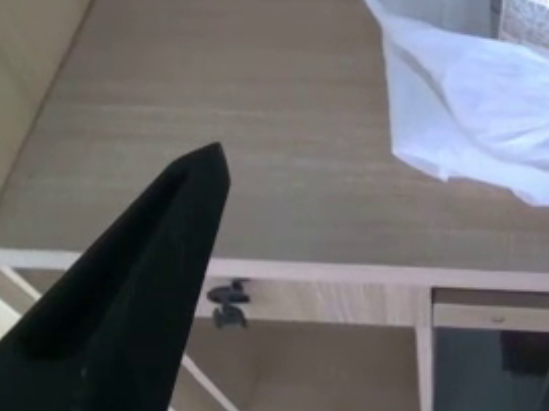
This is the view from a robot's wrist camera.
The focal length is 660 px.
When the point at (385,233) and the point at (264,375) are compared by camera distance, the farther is the point at (264,375).
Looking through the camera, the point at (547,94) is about 39.3cm away.
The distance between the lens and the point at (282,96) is 53.9cm.
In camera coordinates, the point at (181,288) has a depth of 11.0cm.
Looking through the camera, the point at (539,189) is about 41.1cm away.
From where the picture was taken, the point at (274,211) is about 48.3cm away.
